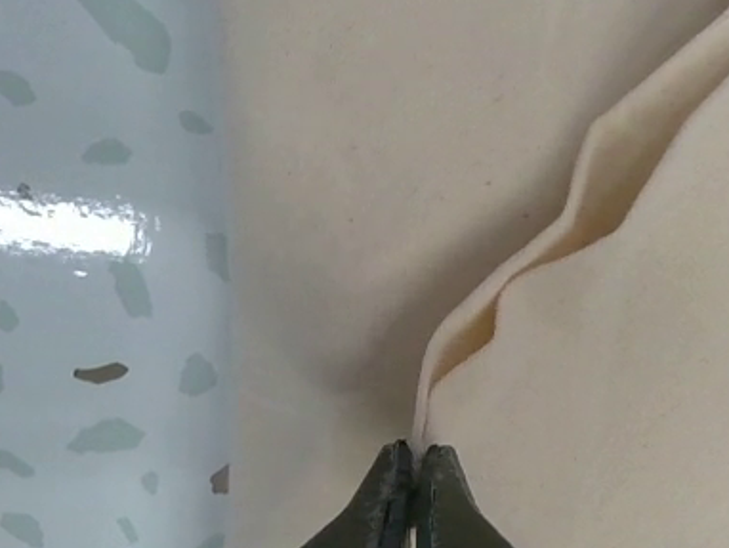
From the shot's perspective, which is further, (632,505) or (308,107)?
(632,505)

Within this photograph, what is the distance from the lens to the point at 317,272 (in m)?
0.211

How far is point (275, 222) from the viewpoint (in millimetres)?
208

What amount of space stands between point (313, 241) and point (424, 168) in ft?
0.118

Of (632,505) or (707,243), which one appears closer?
(707,243)

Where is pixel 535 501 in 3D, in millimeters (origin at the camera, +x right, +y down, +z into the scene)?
(52, 69, 219)

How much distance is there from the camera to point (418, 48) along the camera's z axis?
7.61 inches

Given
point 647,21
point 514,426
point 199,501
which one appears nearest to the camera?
point 647,21

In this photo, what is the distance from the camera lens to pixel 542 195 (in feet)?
0.673

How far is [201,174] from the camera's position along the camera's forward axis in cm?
20.7

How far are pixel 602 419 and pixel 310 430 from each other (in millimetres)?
90

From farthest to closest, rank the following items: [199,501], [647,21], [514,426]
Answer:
[199,501], [514,426], [647,21]

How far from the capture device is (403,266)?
0.209 metres

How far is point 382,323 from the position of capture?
216mm

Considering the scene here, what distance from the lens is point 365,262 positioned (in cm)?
20.9

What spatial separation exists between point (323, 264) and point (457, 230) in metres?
0.038

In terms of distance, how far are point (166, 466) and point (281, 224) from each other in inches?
3.48

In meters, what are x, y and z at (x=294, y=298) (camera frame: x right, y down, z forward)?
(-0.019, 0.007, 0.216)

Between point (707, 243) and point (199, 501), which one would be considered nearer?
point (707, 243)

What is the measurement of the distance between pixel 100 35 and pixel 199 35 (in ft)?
0.074

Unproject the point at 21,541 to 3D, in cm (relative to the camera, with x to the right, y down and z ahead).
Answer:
(-10.6, 8.3, 23.9)

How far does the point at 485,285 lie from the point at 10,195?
0.125m

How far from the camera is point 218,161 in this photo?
0.675 feet
